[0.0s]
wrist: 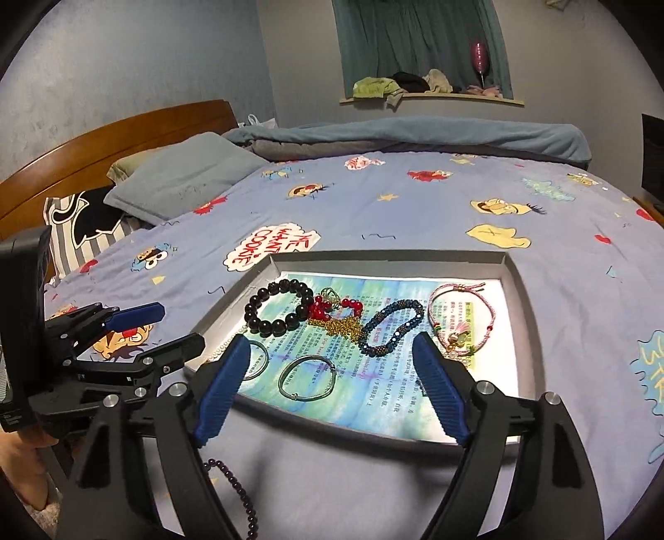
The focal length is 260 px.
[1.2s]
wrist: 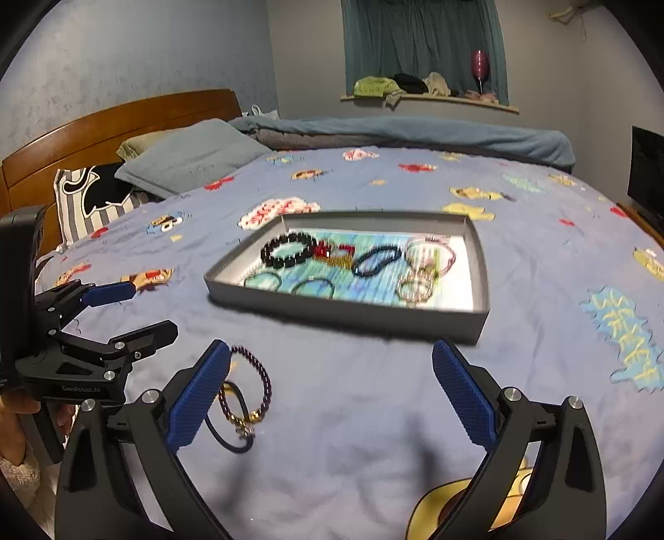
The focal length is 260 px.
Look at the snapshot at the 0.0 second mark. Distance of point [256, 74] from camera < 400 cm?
yes
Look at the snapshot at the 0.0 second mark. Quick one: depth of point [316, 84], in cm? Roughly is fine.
186 cm
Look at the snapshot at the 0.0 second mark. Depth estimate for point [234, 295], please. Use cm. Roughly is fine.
29 cm
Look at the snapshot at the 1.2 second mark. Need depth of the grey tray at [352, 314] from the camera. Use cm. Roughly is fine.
21 cm
